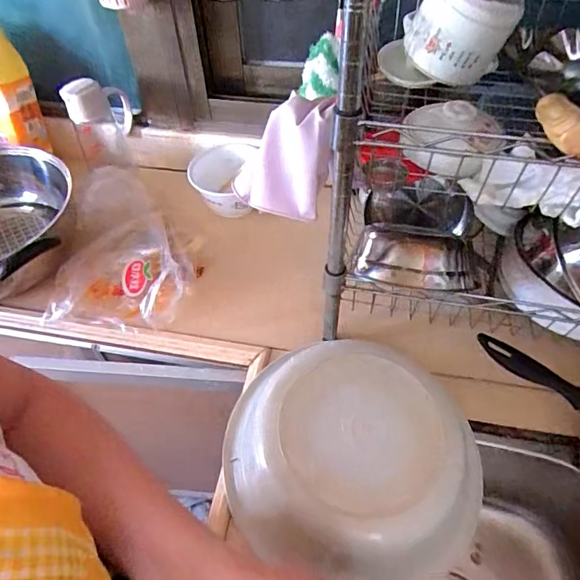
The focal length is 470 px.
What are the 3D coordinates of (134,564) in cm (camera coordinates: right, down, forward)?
(-10.4, 18.4, 32.0)

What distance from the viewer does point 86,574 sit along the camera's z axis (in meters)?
0.216

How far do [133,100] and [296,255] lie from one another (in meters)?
0.410

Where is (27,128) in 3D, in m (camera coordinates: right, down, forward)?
(-0.460, -0.283, 0.810)

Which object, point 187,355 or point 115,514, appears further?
point 187,355

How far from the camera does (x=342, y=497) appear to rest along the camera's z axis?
0.439 m

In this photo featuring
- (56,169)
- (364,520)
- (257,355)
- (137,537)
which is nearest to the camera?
(137,537)

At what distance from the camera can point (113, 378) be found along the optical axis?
68.3cm

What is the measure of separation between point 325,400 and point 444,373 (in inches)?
8.24

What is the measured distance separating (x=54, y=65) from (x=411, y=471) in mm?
845

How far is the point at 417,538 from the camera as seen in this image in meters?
0.446

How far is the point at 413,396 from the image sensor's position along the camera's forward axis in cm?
48.6

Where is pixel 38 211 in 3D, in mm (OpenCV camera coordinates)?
(-422, -132, 780)

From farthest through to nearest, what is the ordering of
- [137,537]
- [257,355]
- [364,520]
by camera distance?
1. [257,355]
2. [364,520]
3. [137,537]

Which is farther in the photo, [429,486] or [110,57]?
[110,57]

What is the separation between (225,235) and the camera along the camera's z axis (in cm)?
74.8

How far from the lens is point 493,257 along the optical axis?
2.119 feet

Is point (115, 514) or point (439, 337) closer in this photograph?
point (115, 514)

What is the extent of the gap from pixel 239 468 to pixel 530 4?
631 mm

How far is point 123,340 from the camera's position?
661 mm

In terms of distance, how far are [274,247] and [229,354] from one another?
0.192 meters

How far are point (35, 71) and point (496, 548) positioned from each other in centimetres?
108.7

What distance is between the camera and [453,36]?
487mm
